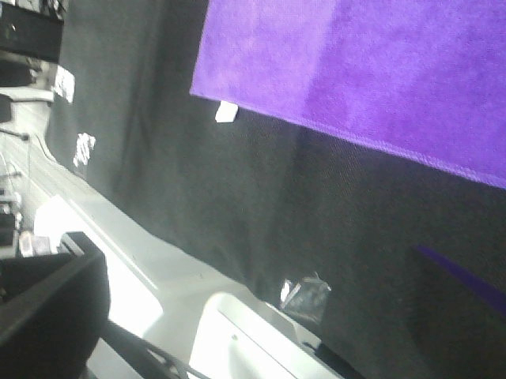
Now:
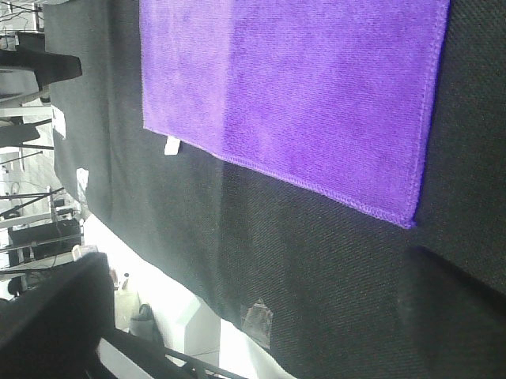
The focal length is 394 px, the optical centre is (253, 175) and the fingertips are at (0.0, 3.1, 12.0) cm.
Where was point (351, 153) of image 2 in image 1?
[467, 121]
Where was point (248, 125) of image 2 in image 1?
[337, 92]
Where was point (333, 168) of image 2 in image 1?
[441, 136]
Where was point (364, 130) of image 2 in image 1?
[486, 99]
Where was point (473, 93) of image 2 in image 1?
out of view
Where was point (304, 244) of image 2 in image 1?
[386, 213]
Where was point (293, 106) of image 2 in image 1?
[402, 74]
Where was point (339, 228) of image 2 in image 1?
[434, 197]
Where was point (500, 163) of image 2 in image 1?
out of view
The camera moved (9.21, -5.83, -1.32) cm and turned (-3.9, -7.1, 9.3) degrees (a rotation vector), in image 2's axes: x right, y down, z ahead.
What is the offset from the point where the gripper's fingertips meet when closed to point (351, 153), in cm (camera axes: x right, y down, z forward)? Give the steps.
In image 1: (467, 121)
Lens distortion: small
Corrected for the turn = (467, 121) rotated by (3.9, 7.1, -9.3) degrees = (524, 46)
Parallax in x = 524 - 351 = 173 px
Pixels from centre = 524 - 253 = 271 px
Depth = (focal length · move right - pixels from centre · move ahead) / parallax = (394 · 9.21 - 271 · (-1.32)) / 173 = (3628.74 - (-357.72)) / 173 = 3986.46 / 173 = 23.0 cm
Right of the camera = (x - centre x) · depth / focal length = (351 - 253) · 23.0 / 394 = 5.7 cm
Down from the camera = (y - centre y) · depth / focal length = (153 - 175) · 23.0 / 394 = -1.3 cm
Offset = (right, down, depth) - fingertips = (5.7, -1.3, 23.0) - (0.0, 3.1, 12.0) = (5.7, -4.4, 11.0) cm
Would closing now pinch that exact spot? no
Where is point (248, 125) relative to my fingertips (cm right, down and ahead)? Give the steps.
In image 1: (337, 92)
Lens distortion: small
Corrected for the turn = (337, 92) rotated by (3.9, 7.1, -9.3) degrees = (374, 43)
Parallax in x = 374 - 248 = 126 px
Pixels from centre = 374 - 253 = 121 px
Depth = (focal length · move right - pixels from centre · move ahead) / parallax = (394 · 9.21 - 121 · (-1.32)) / 126 = (3628.74 - (-159.72)) / 126 = 3788.46 / 126 = 30.1 cm
Right of the camera = (x - centre x) · depth / focal length = (248 - 253) · 30.1 / 394 = -0.4 cm
Down from the camera = (y - centre y) · depth / focal length = (125 - 175) · 30.1 / 394 = -3.8 cm
Offset = (right, down, depth) - fingertips = (-0.4, -3.8, 30.1) - (0.0, 3.1, 12.0) = (-0.4, -6.9, 18.1) cm
Would closing now pinch that exact spot? no
